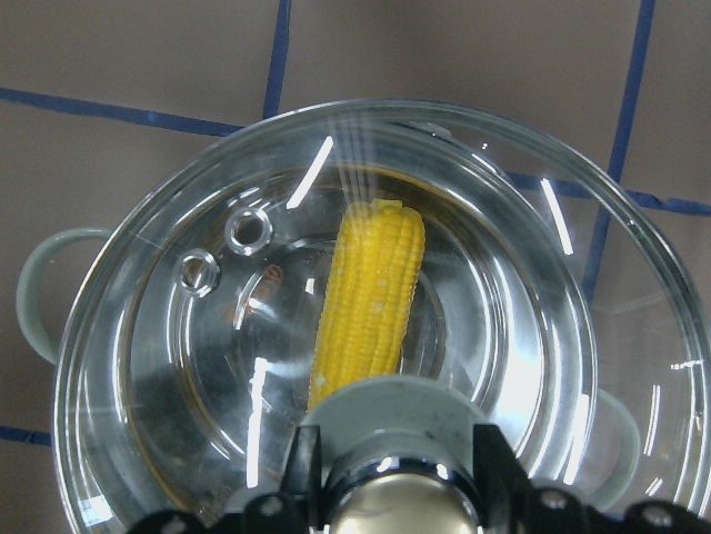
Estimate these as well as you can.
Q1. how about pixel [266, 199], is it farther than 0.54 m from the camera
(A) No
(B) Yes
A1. (A)

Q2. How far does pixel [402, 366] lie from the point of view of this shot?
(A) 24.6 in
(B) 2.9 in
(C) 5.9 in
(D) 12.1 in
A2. (D)

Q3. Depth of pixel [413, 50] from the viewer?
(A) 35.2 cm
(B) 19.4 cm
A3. (A)

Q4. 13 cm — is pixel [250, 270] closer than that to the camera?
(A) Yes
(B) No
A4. (B)

